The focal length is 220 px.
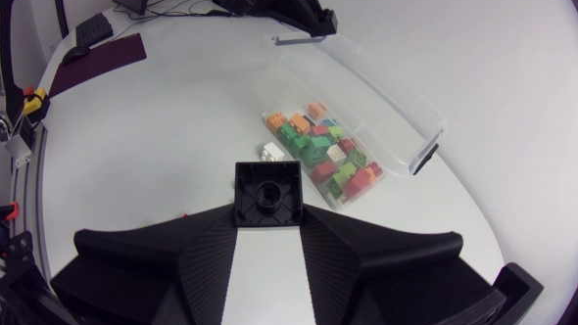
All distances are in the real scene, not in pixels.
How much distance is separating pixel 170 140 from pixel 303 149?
236 millimetres

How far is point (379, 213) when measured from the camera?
1.223 feet

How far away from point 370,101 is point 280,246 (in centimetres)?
29.2

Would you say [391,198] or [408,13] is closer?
[391,198]

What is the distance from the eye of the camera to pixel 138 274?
3.6cm

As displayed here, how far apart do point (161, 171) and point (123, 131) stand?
136mm

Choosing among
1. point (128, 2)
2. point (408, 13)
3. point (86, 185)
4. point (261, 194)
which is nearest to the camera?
point (261, 194)

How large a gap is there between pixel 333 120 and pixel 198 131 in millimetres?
255

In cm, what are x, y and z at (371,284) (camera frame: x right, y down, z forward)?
(1.8, 2.7, 4.1)

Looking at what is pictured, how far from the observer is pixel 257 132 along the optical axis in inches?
16.46

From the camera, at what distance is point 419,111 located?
315 millimetres

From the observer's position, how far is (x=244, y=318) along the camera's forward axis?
0.760 ft

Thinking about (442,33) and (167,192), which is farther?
(442,33)

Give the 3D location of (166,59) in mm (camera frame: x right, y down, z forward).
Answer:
(-341, -288, 506)

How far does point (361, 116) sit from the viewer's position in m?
0.41

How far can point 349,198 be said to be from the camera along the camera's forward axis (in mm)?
308

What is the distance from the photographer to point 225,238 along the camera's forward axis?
0.08 meters

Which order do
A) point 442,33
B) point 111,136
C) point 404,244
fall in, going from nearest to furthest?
point 404,244
point 111,136
point 442,33

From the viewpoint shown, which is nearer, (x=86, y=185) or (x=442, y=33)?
(x=86, y=185)

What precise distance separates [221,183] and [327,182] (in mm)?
165

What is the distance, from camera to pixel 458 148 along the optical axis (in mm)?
481

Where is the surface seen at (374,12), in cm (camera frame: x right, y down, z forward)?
(26.2, -43.2, 50.9)

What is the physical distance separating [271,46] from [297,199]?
25.3cm
